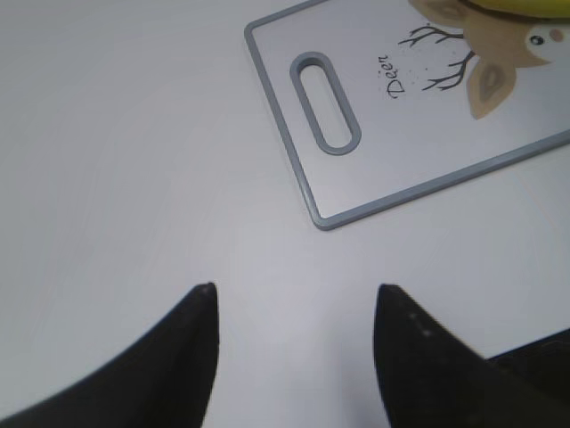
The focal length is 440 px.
Tell which is farther away: the point at [91, 244] or the point at [76, 61].
Answer:
point at [76, 61]
Tell which is farther away: the point at [198, 383] or the point at [464, 156].
Answer:
point at [464, 156]
Tell which is farther away: the point at [148, 106] or the point at [457, 177].
Answer:
point at [148, 106]
From the camera, how far is the point at [435, 132], in centimeters? Round it. Leave out the unit.
Answer:
37
